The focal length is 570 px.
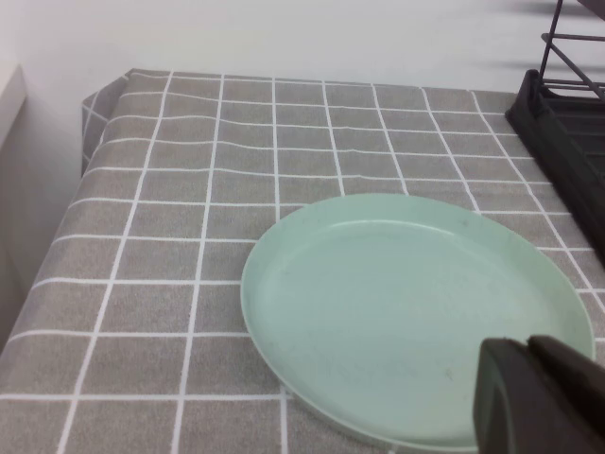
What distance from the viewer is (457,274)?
36.5 cm

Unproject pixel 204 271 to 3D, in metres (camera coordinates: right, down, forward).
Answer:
(-0.058, 0.023, 0.351)

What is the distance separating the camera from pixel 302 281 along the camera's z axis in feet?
1.150

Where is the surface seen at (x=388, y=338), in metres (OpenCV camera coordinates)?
(0.050, 0.058, 0.319)

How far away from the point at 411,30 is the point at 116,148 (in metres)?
0.288

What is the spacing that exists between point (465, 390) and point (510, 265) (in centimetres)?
11.5

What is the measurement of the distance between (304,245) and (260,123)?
170 millimetres

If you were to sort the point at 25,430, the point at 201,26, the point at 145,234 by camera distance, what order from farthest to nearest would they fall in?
the point at 201,26 > the point at 145,234 > the point at 25,430

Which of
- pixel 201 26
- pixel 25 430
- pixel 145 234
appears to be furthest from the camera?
pixel 201 26

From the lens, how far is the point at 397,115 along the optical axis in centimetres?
53.6

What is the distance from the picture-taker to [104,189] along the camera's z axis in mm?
413

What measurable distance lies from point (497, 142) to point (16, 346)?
408 millimetres

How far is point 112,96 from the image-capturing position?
1.873 feet

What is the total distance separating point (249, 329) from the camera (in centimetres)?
30.2

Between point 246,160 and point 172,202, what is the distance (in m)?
0.079

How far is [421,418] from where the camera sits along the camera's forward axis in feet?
0.916

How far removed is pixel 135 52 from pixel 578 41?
419 millimetres

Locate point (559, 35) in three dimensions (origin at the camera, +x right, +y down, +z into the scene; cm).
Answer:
(23.5, -18.0, 51.9)

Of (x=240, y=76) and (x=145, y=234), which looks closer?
(x=145, y=234)

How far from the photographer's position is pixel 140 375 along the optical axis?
0.287 metres

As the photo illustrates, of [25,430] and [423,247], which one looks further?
[423,247]

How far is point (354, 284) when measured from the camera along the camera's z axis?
35.1 centimetres
